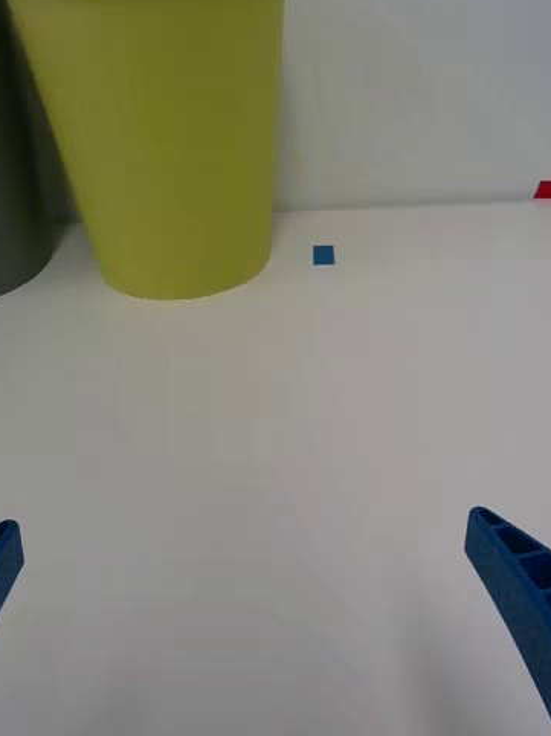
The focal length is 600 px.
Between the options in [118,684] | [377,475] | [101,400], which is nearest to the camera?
[118,684]

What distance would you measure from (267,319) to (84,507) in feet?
0.676

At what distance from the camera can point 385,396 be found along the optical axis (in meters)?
0.383

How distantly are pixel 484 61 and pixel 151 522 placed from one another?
1.648 ft

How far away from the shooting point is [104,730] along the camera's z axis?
0.226 m

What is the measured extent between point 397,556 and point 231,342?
0.671ft

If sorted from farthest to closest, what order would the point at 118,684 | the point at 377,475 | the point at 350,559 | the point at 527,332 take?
the point at 527,332 → the point at 377,475 → the point at 350,559 → the point at 118,684

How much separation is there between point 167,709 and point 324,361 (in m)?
0.241

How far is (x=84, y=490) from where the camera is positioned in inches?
12.78

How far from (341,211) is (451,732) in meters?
0.498

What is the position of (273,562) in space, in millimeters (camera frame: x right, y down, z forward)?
(-1, 92, 286)

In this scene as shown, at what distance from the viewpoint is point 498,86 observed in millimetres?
563

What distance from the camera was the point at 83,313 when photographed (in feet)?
1.562

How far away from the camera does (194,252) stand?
46.6 cm

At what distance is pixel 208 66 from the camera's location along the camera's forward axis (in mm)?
381

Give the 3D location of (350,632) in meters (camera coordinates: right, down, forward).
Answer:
(0.032, 0.113, 0.257)

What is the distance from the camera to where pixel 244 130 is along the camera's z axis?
16.85 inches

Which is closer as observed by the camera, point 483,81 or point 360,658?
point 360,658

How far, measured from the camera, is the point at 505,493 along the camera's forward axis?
1.039ft

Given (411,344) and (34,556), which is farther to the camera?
(411,344)

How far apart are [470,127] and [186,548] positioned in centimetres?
49.3

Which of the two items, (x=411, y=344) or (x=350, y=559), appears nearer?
(x=350, y=559)

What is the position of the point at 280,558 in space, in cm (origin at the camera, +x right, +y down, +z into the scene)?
(0.2, 9.1, 28.8)
